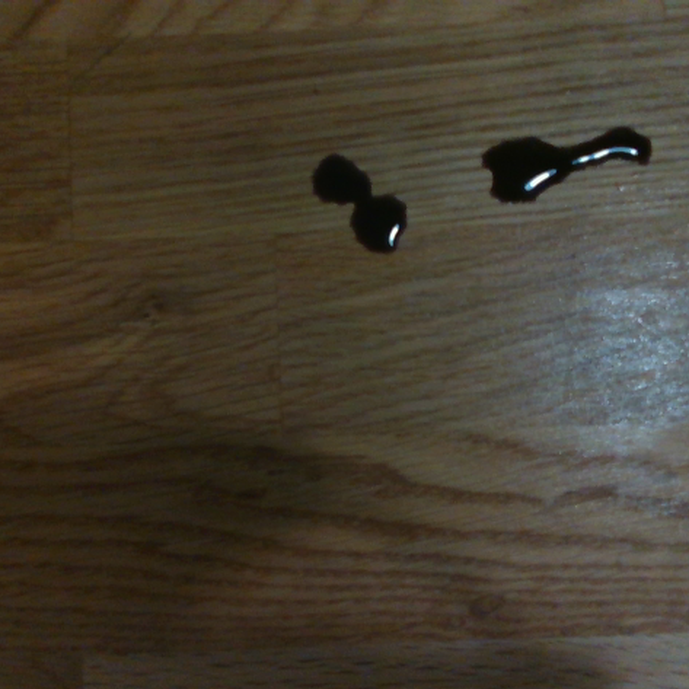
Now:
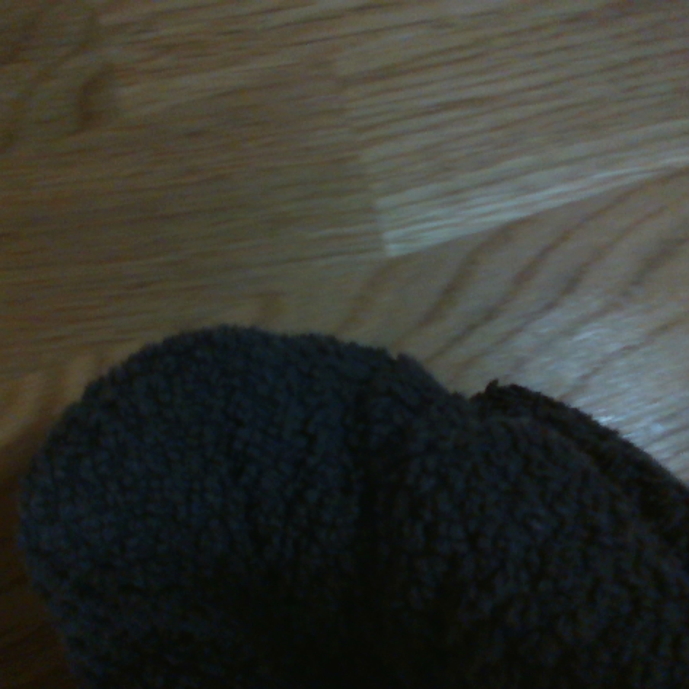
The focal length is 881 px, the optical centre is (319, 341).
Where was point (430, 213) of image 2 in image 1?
out of view
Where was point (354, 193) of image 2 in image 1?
out of view
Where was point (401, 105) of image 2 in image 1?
out of view
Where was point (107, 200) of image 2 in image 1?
out of view
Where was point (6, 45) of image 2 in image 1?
out of view
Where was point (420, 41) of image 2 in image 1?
out of view
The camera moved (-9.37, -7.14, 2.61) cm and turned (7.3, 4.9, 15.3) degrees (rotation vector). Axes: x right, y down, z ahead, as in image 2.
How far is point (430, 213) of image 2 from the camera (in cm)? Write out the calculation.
Same point in image 1: out of view, so can't triangulate
Depth ≈ 18.3 cm
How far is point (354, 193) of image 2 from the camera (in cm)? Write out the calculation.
Same point in image 1: out of view, so can't triangulate
Depth ≈ 18.2 cm
